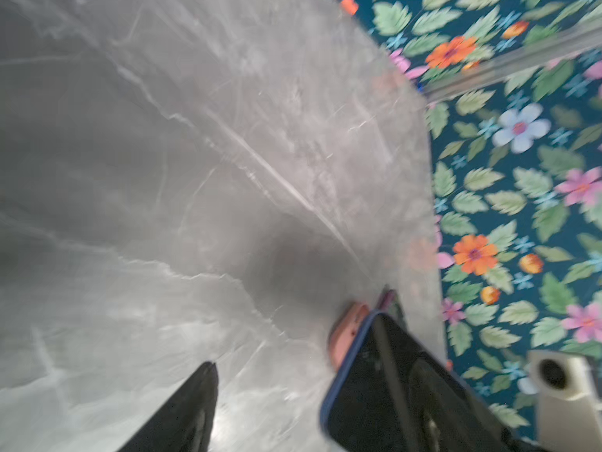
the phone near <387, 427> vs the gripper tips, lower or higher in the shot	lower
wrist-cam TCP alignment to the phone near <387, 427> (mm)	39 to the right, then 62 down
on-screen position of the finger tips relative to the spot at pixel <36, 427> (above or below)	above
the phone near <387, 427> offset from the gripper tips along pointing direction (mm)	17
